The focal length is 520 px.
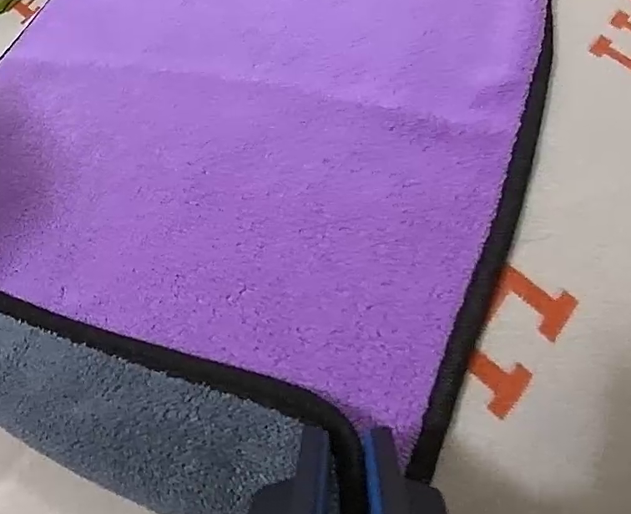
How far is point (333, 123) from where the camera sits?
7.15 inches

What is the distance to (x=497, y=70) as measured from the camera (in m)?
0.179

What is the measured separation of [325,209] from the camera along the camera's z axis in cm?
16.7

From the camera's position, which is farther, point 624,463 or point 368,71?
point 368,71

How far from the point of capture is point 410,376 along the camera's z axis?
0.460 feet

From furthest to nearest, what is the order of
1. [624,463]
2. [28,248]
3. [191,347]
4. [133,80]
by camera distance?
[133,80] > [28,248] > [191,347] > [624,463]

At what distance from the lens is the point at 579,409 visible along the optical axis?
0.130 m

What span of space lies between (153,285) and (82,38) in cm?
16.4

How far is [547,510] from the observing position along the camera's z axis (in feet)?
0.396

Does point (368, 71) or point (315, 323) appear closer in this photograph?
point (315, 323)

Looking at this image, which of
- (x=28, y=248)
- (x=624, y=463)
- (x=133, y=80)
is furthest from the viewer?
(x=133, y=80)

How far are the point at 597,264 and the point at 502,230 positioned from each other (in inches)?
1.34

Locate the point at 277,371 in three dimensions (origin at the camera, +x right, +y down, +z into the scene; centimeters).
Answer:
(-1.1, 3.4, 14.8)

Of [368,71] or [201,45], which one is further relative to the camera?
[201,45]

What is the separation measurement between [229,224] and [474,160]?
8.6 centimetres

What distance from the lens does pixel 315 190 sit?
0.561ft

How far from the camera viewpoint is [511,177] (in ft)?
0.526

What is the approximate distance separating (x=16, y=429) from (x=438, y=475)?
0.140 m

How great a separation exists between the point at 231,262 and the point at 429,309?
0.214 ft

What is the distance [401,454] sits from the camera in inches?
5.15

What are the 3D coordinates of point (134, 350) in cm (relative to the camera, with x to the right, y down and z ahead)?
(-5.7, 2.8, 15.2)

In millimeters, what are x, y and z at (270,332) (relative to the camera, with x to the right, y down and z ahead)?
(-14, 23, 153)

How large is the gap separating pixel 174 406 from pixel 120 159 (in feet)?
0.348
